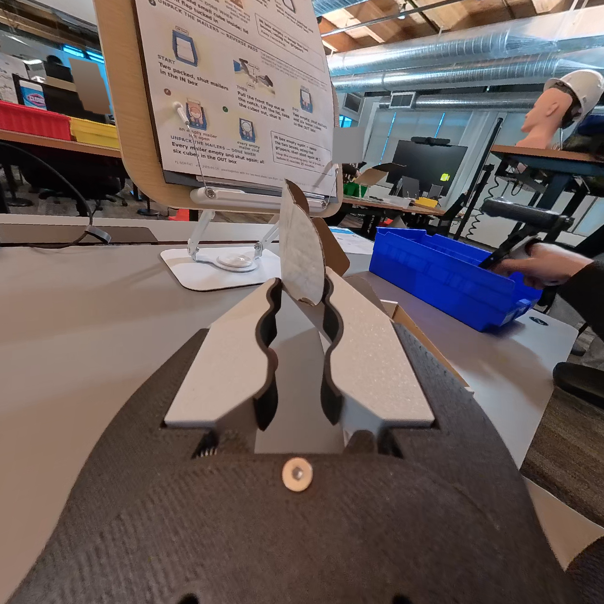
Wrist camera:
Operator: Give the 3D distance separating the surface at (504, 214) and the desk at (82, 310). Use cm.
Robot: approximately 66.2 centimeters
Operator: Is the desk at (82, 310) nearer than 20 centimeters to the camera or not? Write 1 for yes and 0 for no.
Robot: 0
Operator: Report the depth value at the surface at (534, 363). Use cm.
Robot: approximately 38.9 centimeters
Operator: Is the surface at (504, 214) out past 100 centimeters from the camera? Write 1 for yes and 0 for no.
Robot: 0
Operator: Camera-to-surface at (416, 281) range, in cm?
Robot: approximately 51.7 centimeters
